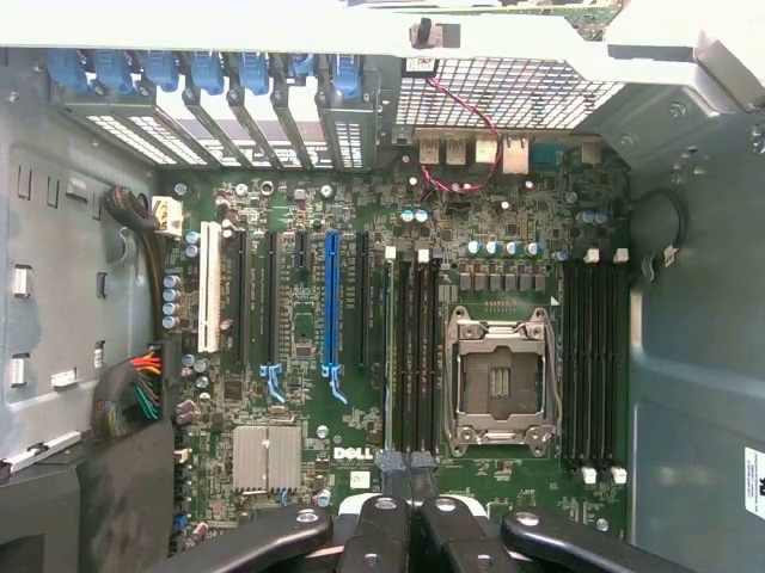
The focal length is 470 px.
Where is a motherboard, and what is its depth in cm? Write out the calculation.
Pixel: (360, 316)
Edge pixels: (182, 342), (624, 342)
Size in pixels = 624 − 182 = 442 px
Actual size ≈ 30.7 cm
Distance from the camera = focal length × actual size ÷ size in pixels = 470 × 30.7 ÷ 442 = 32.6 cm
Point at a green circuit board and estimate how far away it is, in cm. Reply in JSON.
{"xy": [527, 209], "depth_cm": 33.1}
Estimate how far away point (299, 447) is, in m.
0.319
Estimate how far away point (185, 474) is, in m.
0.317
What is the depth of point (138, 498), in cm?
25.2
